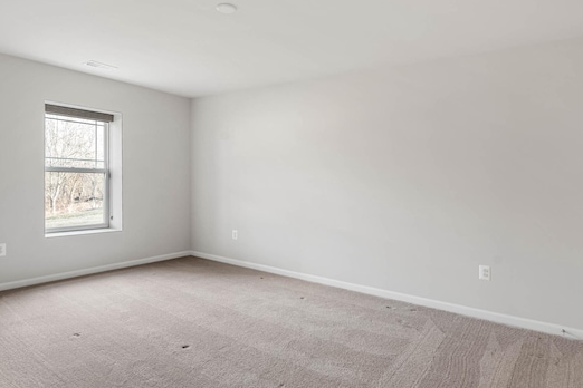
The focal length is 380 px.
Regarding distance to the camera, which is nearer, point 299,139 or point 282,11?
point 282,11

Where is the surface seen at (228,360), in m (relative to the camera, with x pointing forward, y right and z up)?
(2.46, -0.41, -1.09)

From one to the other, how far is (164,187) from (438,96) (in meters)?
3.65

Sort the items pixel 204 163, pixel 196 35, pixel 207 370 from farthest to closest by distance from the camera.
pixel 204 163, pixel 196 35, pixel 207 370

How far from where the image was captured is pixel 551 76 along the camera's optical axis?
10.0ft

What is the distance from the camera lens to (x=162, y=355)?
8.22ft

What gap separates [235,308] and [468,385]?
195 cm

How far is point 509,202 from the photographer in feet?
10.6

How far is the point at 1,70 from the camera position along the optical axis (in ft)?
11.8

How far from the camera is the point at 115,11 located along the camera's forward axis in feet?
8.56

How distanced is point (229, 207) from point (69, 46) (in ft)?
8.62

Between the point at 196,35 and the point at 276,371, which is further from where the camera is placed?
the point at 196,35

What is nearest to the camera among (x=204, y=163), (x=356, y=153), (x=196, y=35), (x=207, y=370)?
(x=207, y=370)

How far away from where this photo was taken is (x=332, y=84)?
4.19 metres

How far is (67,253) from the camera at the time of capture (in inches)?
167

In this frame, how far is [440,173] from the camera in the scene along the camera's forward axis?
11.7 feet

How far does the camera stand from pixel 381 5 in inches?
98.4

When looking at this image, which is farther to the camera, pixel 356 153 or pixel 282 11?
pixel 356 153

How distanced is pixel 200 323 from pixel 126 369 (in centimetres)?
80

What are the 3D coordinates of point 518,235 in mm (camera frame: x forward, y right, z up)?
(3204, 1899, -349)

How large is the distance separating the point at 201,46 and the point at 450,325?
3184 mm

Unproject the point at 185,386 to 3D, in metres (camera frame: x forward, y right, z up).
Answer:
(2.14, -0.60, -1.09)

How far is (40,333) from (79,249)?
1.74 meters
